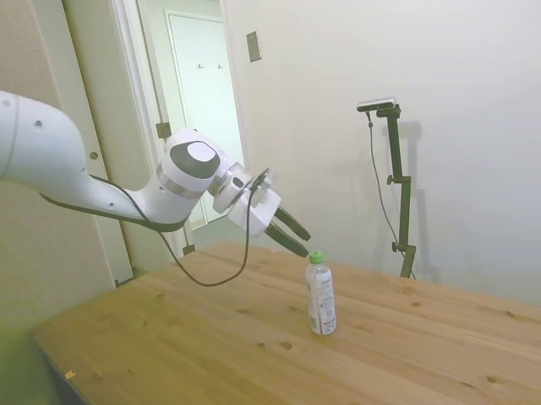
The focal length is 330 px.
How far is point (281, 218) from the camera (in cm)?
73.9
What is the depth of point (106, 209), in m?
0.548
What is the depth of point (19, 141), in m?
0.391
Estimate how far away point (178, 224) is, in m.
0.635
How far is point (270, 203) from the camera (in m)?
0.707
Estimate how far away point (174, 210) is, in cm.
60.2
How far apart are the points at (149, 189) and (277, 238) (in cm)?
25.5
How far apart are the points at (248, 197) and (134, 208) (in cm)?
20.5
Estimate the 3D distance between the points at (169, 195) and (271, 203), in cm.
22.1
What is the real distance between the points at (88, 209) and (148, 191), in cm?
10.5
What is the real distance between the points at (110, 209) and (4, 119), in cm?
20.7
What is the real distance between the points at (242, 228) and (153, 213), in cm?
16.2
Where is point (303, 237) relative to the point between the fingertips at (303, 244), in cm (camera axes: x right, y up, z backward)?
0.2, 1.0, -3.9
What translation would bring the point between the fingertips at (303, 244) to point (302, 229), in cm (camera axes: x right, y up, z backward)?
0.0, 2.7, -3.5
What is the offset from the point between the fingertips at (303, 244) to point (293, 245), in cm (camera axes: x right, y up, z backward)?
-2.5, 0.3, 5.0
